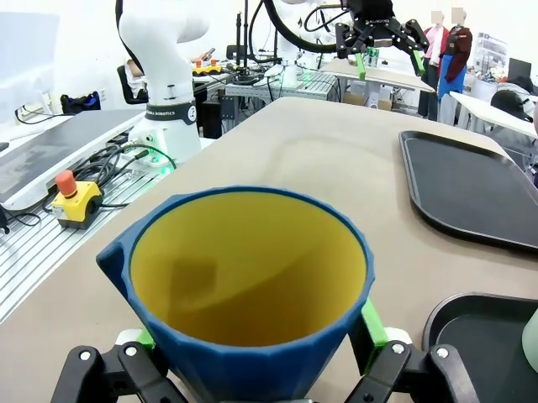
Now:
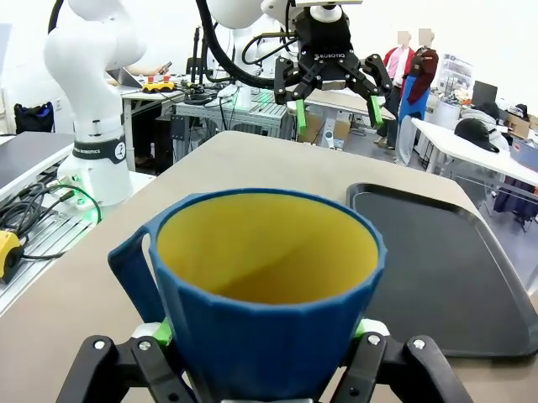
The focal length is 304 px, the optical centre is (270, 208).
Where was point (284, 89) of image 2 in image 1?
[344, 46]
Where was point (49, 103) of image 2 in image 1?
[95, 93]
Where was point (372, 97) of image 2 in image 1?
[414, 52]
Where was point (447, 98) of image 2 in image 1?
[484, 76]
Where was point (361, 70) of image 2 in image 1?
[403, 32]
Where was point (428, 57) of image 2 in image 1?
[462, 35]
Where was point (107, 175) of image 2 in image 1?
[180, 135]
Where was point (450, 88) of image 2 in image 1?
[486, 67]
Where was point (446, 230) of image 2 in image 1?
[486, 167]
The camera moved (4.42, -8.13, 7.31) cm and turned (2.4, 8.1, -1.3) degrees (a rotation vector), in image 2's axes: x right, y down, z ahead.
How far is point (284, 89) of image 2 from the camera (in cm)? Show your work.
Match in image 1: (344, 46)
Lens distortion: too large to triangulate
Depth ≈ 35.2 cm
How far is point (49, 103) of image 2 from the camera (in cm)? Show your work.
Match in image 1: (95, 93)
Lens distortion: too large to triangulate
Depth ≈ 203.4 cm
